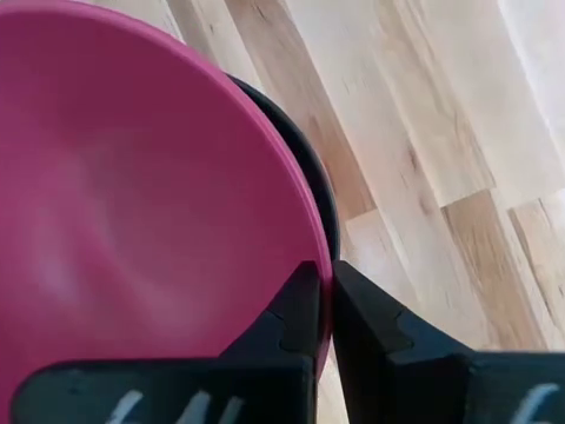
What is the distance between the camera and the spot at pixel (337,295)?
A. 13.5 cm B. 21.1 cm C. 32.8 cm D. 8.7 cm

D.

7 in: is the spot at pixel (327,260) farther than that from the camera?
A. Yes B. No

B.

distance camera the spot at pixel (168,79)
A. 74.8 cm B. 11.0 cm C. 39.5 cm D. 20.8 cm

B.

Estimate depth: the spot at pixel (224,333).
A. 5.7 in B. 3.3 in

A.

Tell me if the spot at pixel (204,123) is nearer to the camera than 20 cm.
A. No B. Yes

B.

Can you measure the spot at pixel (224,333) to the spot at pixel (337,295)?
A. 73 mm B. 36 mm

A.

